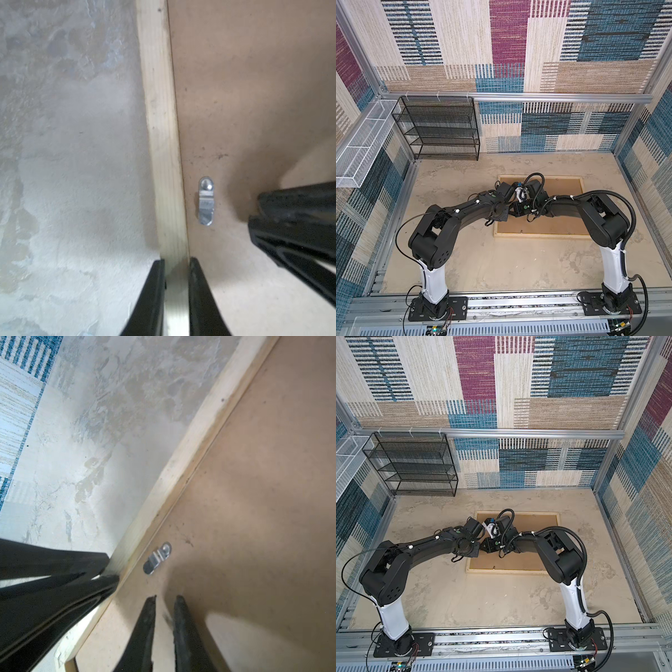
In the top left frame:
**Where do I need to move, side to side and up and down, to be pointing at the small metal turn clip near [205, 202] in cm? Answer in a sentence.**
In the plane perpendicular to the gripper's axis, the tool must move to align with the small metal turn clip near [205, 202] by 1.7 centimetres right and 2.2 centimetres up.

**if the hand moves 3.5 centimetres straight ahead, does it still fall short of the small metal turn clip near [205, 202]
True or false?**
false

